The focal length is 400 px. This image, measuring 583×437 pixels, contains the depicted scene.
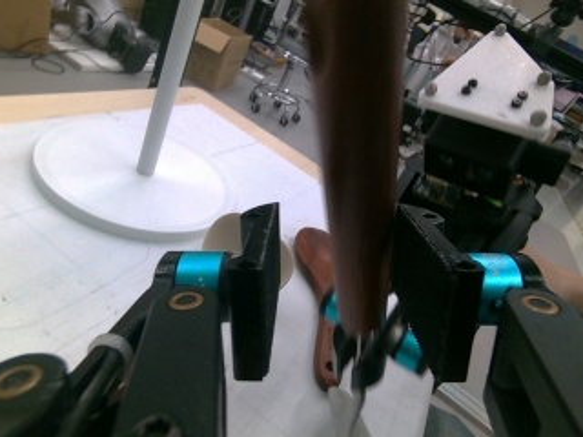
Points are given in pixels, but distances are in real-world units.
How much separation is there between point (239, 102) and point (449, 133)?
8.319ft

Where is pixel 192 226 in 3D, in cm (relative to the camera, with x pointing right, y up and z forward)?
(-9.9, -0.8, 39.5)

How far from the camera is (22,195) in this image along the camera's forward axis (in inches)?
13.69

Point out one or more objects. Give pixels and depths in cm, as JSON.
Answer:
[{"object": "handle", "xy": [359, 164], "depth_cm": 8.4}]

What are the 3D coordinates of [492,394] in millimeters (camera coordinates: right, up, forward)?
(37, -33, 72)

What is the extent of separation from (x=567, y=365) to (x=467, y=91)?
0.142 m

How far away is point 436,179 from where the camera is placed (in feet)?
0.664

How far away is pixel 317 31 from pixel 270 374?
28.8 centimetres

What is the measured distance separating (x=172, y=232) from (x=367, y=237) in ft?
1.011

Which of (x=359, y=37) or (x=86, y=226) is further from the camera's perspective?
(x=86, y=226)

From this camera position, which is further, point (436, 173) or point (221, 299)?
point (436, 173)

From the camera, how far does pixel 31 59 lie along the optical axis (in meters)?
1.838

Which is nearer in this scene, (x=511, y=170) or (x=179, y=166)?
(x=511, y=170)

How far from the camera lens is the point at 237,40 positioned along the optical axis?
255.8cm

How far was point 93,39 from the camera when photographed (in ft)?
7.159

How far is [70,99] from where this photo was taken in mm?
512

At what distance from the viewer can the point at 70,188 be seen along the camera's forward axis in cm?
36.3

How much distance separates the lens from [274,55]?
3467mm
